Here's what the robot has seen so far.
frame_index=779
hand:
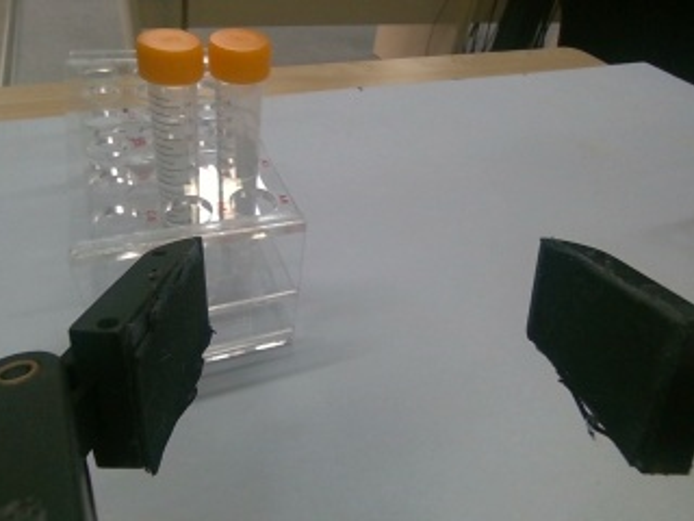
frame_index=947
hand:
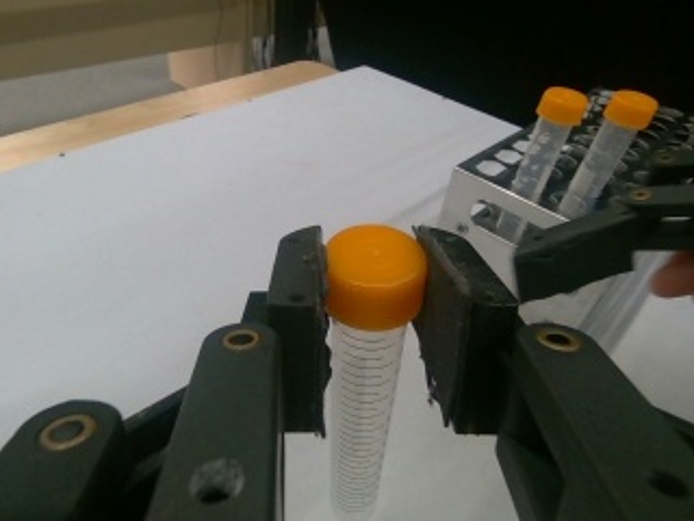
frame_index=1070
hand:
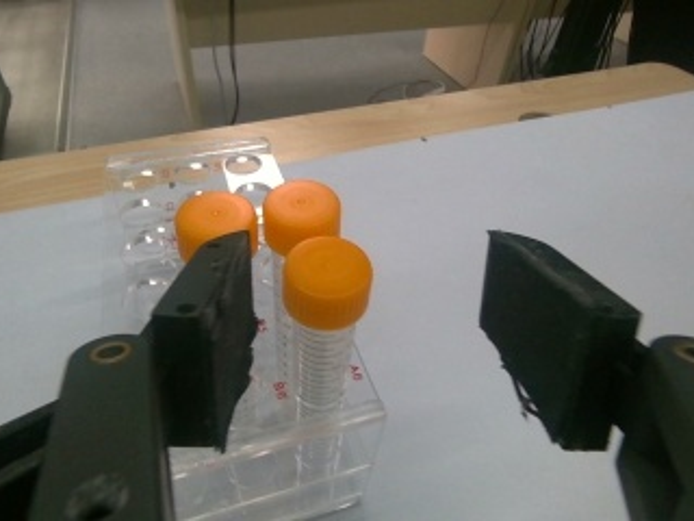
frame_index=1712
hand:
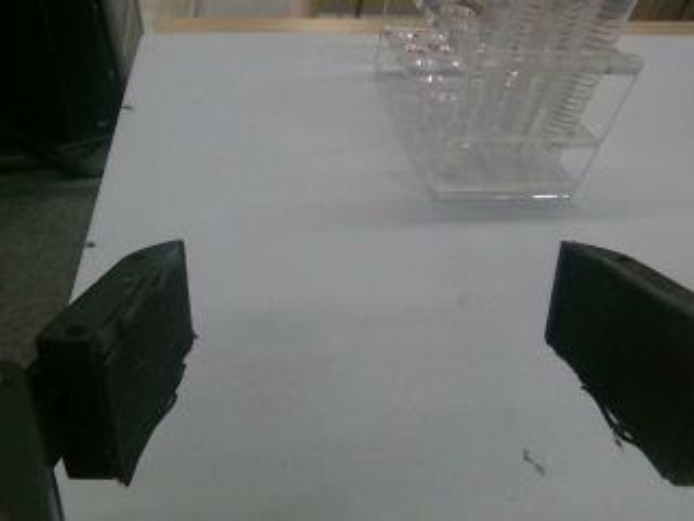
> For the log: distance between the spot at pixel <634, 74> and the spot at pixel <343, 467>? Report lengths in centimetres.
Around 20.4 centimeters.
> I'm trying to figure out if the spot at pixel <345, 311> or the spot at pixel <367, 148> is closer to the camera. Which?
The spot at pixel <345, 311> is closer to the camera.
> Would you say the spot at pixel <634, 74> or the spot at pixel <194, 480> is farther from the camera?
I think the spot at pixel <634, 74>.
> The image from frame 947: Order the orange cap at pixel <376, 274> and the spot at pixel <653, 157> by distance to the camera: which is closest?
The closer one is the orange cap at pixel <376, 274>.
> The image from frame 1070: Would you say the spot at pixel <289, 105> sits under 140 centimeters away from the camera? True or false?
false
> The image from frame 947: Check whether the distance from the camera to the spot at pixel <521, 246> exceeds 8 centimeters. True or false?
true
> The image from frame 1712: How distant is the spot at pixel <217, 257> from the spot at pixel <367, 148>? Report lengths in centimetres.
Around 11.9 centimeters, point to point.
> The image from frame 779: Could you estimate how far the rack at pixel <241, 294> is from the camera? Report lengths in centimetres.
Around 18.6 centimeters.
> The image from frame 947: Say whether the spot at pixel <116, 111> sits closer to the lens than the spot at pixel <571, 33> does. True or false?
true
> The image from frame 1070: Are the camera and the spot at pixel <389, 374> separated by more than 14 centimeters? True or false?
true
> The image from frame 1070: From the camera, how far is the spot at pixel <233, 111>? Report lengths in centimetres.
I'd estimate 169.3 centimeters.
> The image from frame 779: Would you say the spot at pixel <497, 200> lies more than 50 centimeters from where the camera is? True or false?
false
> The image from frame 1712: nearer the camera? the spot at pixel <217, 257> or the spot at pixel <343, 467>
It's the spot at pixel <343, 467>.
